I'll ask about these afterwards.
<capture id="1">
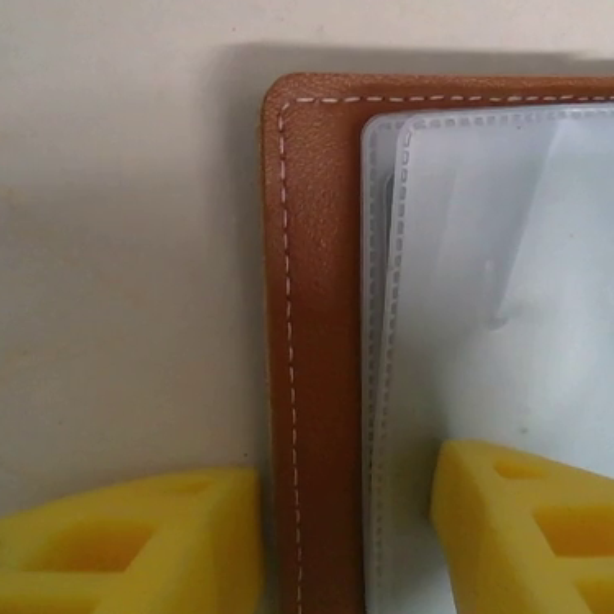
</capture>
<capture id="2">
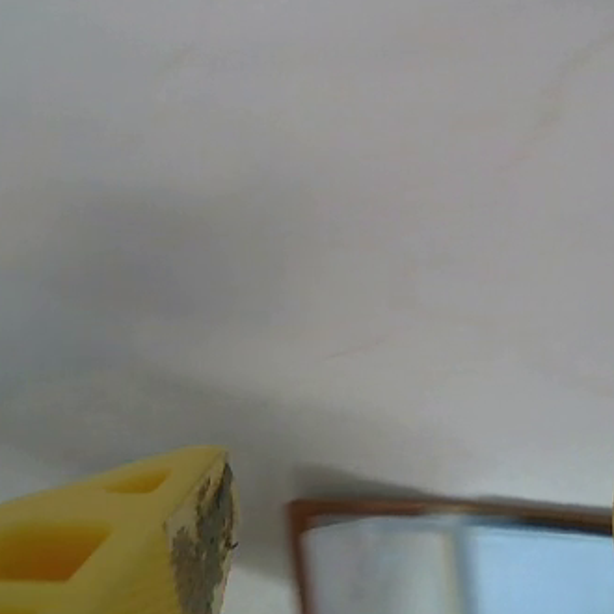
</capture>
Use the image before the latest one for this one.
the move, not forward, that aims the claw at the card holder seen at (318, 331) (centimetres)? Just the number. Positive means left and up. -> (0.3, 2.3)
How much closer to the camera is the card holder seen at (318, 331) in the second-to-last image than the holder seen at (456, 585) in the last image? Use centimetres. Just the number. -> 19.7
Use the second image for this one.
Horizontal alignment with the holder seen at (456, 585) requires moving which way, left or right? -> right
